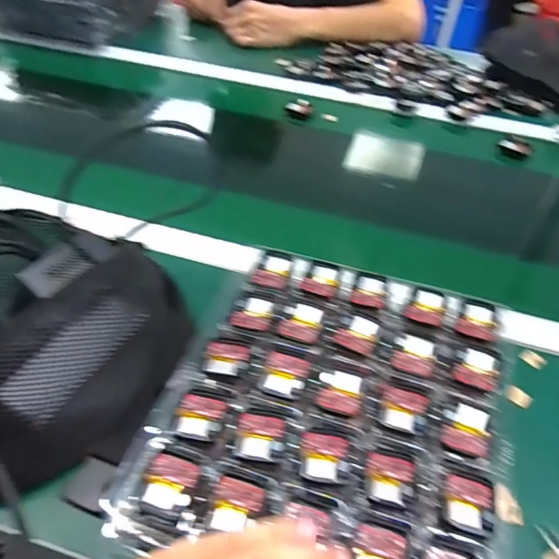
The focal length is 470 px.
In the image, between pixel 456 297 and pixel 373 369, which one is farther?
pixel 456 297

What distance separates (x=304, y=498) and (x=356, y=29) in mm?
972

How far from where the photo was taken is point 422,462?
323mm

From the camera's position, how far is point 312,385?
1.207 ft

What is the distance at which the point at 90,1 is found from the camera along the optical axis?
0.888 m

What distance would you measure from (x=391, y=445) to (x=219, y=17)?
38.47 inches

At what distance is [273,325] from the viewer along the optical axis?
409 mm

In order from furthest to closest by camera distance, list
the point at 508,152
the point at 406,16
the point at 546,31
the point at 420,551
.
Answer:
the point at 406,16 → the point at 546,31 → the point at 508,152 → the point at 420,551

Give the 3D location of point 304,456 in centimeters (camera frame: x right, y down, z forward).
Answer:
(1.8, 12.6, 32.2)

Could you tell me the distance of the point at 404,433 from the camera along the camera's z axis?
34.1 cm

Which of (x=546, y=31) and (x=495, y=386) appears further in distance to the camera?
(x=546, y=31)

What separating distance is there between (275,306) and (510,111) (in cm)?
63.7

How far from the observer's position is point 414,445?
33.4cm

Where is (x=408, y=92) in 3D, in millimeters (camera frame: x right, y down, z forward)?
(217, -311, 811)

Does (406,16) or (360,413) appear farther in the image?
(406,16)

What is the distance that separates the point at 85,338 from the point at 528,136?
75.0cm

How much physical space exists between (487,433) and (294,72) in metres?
0.737

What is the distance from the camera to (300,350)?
0.389 meters

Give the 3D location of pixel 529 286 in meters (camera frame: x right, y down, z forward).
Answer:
(0.461, 0.014, 0.847)

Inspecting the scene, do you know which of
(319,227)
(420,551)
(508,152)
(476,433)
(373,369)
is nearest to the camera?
(420,551)

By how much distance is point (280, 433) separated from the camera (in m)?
0.337

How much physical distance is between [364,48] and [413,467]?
87.4 cm

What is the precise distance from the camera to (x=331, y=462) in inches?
12.59
